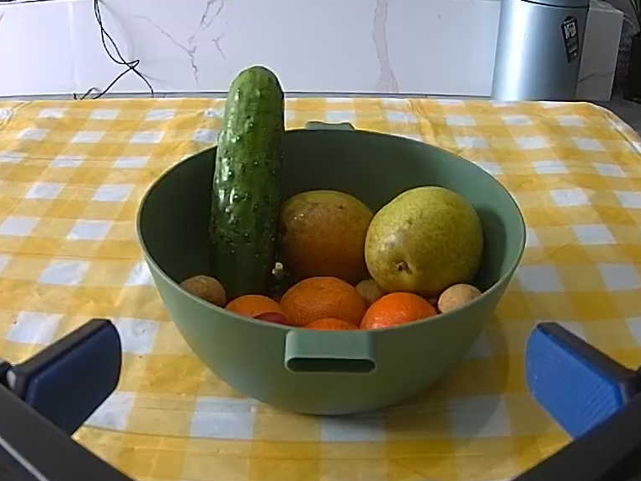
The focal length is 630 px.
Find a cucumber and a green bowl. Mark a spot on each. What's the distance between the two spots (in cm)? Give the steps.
Cucumber: at (248, 189), depth: about 34.2 cm
Green bowl: at (330, 371), depth: about 22.3 cm
Offset across the image: about 7.7 cm
Depth offset = 34.2 - 22.3 = 11.9 cm
Distance = sqrt(offset across the image^2 + depth offset^2) = sqrt(7.7^2 + 11.9^2) = 14.2 cm
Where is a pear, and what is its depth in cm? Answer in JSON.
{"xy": [424, 241], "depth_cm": 31.0}
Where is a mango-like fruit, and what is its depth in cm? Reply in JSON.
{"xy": [326, 237], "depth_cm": 34.8}
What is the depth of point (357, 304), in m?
0.322
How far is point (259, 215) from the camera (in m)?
0.341
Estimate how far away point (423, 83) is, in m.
1.867
